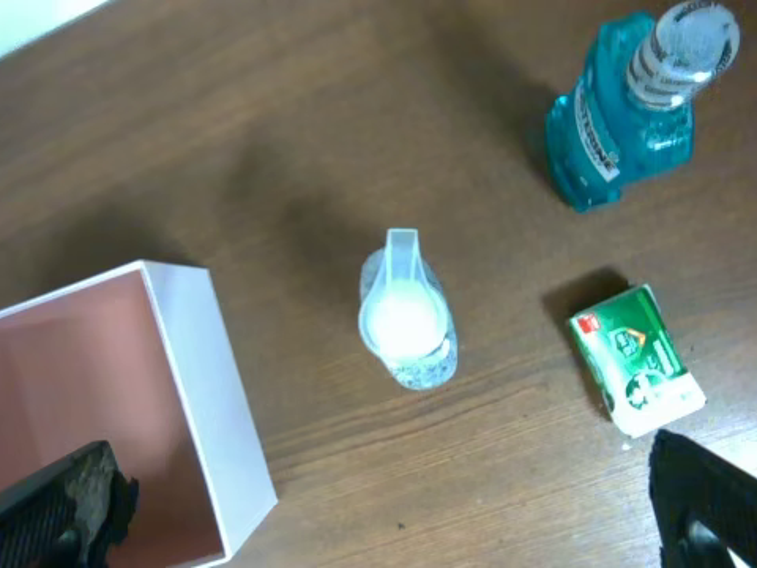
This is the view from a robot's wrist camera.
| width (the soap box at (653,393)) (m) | 0.053 |
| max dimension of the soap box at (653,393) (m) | 0.086 |
